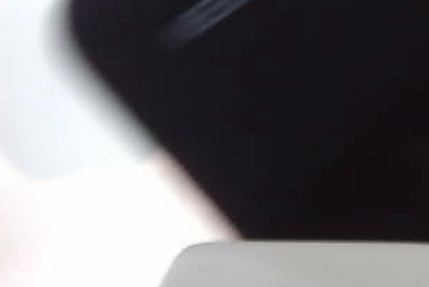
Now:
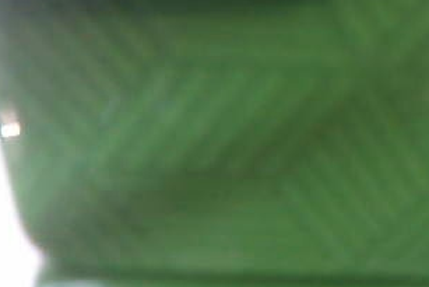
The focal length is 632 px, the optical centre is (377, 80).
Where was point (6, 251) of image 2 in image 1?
out of view
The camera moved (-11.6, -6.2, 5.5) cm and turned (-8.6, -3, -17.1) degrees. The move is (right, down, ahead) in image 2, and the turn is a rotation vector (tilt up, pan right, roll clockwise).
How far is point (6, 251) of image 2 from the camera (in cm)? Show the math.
Match in image 1: out of view, so can't triangulate
Depth: about 9.7 cm
